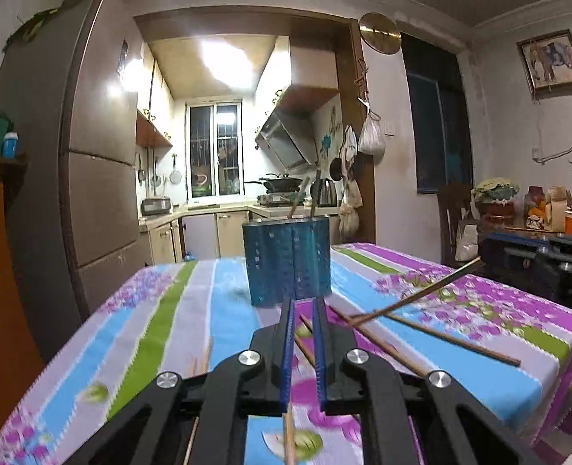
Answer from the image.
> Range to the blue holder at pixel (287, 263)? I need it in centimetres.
42.7 centimetres
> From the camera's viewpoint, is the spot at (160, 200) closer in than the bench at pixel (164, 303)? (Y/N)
N
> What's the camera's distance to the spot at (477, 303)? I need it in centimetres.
33.2 centimetres
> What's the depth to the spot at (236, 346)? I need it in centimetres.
31.1 centimetres
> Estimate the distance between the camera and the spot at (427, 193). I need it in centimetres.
164.8 centimetres
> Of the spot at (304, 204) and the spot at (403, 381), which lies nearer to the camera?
the spot at (403, 381)
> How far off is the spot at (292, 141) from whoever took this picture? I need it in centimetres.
225.3 centimetres
